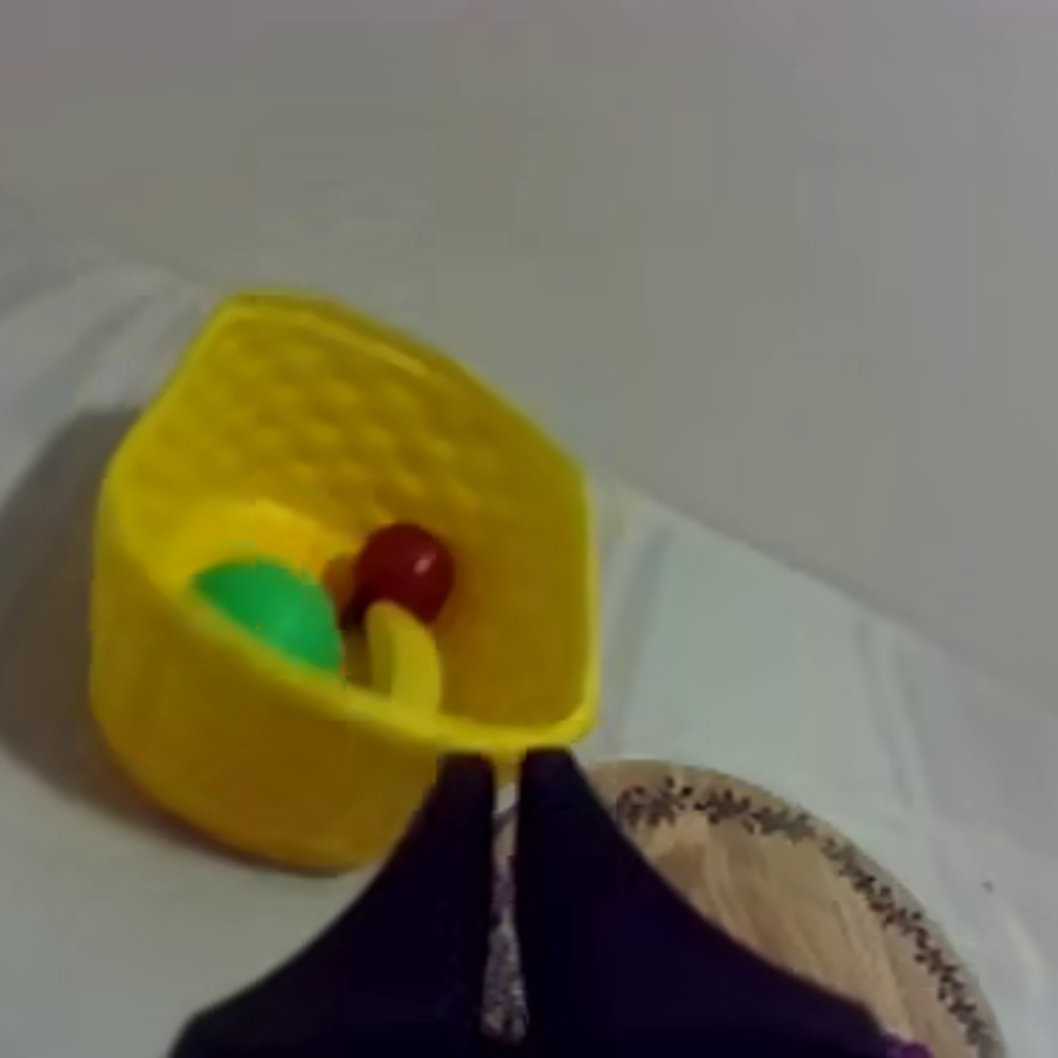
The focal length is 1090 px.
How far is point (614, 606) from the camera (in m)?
0.608
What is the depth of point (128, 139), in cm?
60.6
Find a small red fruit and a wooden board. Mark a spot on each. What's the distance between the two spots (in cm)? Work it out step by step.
Small red fruit: at (403, 569), depth ≈ 49.9 cm
Wooden board: at (806, 870), depth ≈ 50.2 cm
Gap across the image ≈ 24.5 cm
Depth gap = 50.2 − 49.9 = 0.3 cm
Straight-line distance = √(gap across the image² + depth gap²) = √(24.5² + 0.3²) = 24.5 cm
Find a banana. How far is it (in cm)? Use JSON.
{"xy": [403, 659], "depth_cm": 45.8}
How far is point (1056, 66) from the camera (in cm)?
54.3
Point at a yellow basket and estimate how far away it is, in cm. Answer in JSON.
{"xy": [243, 749], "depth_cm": 33.8}
